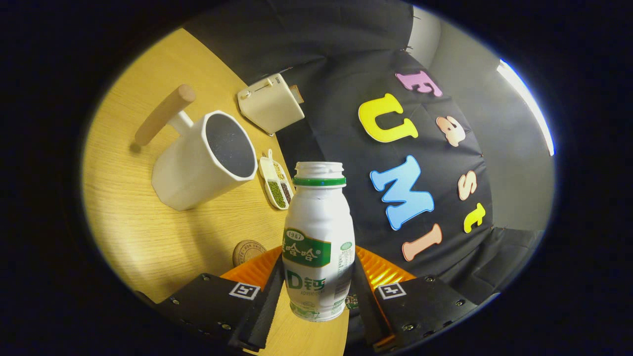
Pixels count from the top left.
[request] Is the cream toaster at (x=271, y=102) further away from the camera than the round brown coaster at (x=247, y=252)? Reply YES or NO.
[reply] YES
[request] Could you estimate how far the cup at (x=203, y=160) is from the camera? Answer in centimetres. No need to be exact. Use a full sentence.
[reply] From the viewpoint of this photo, the cup at (x=203, y=160) is 8 centimetres away.
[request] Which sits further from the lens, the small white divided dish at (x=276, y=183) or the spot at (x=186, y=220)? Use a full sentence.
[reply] Between the spot at (x=186, y=220) and the small white divided dish at (x=276, y=183), the object deeper in the scene is the small white divided dish at (x=276, y=183).
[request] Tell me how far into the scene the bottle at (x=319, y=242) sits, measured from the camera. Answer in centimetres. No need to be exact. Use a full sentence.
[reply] The distance from the camera to the bottle at (x=319, y=242) is 9 centimetres.
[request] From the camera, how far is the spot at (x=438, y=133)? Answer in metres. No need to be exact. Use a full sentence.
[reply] In camera coordinates, the spot at (x=438, y=133) has a depth of 0.67 metres.
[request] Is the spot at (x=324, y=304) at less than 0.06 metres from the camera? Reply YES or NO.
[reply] NO
